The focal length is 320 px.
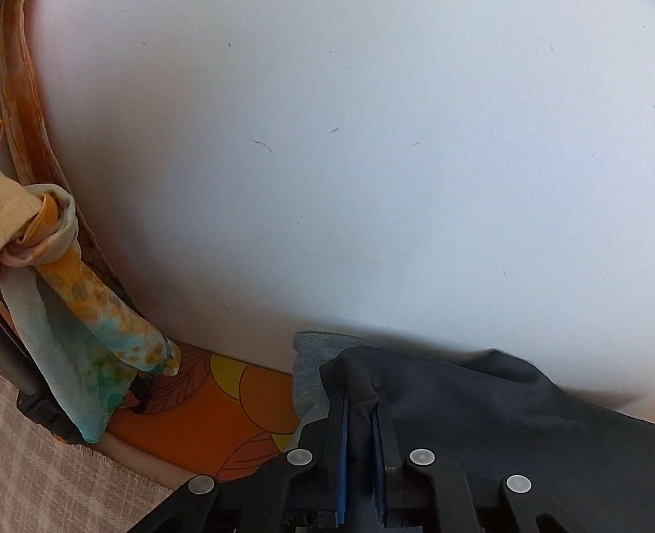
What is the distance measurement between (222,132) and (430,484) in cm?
11.3

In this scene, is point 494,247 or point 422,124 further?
point 494,247

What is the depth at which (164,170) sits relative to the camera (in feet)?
0.34

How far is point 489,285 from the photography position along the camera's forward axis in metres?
0.11

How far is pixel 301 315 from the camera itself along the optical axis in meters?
0.15

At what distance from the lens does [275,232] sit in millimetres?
115

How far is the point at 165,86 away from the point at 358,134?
63mm

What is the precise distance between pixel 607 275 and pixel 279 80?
130mm

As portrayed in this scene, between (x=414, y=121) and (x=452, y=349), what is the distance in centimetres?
10.6

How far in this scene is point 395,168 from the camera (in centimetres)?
8.7

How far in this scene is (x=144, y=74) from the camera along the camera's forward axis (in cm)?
7.6

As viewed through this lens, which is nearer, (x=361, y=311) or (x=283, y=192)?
(x=283, y=192)

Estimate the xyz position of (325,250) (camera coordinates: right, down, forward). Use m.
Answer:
(-0.001, -0.006, 0.115)

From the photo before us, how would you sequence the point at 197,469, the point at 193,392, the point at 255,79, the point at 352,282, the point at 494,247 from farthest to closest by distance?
the point at 193,392
the point at 197,469
the point at 352,282
the point at 494,247
the point at 255,79

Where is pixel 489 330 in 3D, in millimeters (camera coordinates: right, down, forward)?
(70, 27, 123)

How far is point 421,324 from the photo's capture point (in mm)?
131

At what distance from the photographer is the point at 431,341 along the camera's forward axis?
0.14 metres

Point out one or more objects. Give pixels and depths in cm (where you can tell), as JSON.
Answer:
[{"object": "tie-dyed scarf", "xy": [72, 315]}, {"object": "white wall", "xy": [376, 135], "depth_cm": 8.1}]
